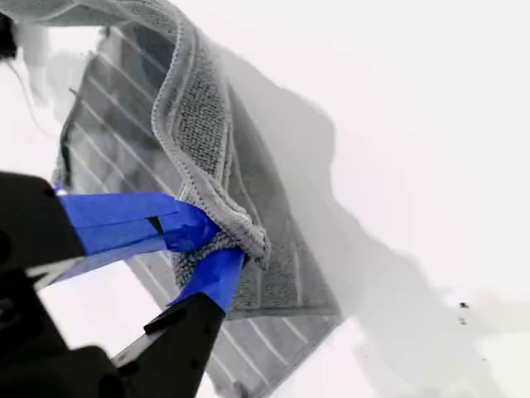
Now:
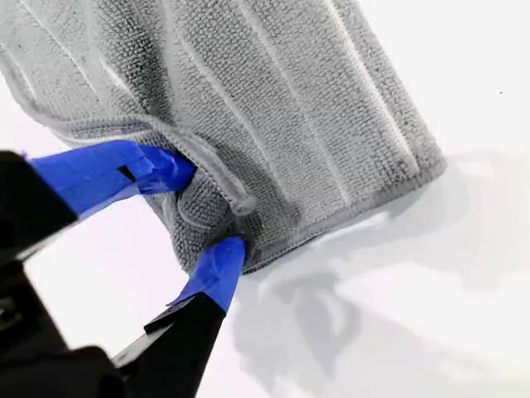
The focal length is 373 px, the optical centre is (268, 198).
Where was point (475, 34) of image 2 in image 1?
[357, 318]
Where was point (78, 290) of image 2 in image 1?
out of view
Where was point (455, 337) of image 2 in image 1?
out of view
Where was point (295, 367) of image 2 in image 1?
out of view
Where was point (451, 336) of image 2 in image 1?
out of view
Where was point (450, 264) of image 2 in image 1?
out of view
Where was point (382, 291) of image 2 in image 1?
out of view
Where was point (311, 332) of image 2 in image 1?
out of view
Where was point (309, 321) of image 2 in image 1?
out of view
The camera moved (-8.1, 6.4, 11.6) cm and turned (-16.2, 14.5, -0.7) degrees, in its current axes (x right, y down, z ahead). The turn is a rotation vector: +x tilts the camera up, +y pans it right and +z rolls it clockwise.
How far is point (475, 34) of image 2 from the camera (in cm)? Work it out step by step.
In image 1: (357, 318)
Lens distortion: small
With the camera's turn undone = (357, 318) rotated by (16.2, -14.5, 0.7) degrees = (258, 207)
Shift in x = 258 - 475 = -217 px
Pixels from centre = 258 - 268 = -10 px
Depth = (focal length * move right - pixels from centre * move ahead) / shift = (373 * (-8.1) - (-10) * 11.6) / (-217) = (-3021.3 - (-116)) / (-217) = -2905.3 / (-217) = 13.4 cm
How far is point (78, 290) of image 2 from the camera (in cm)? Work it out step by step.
In image 1: out of view, so can't triangulate
Estimated depth ~ 21.6 cm
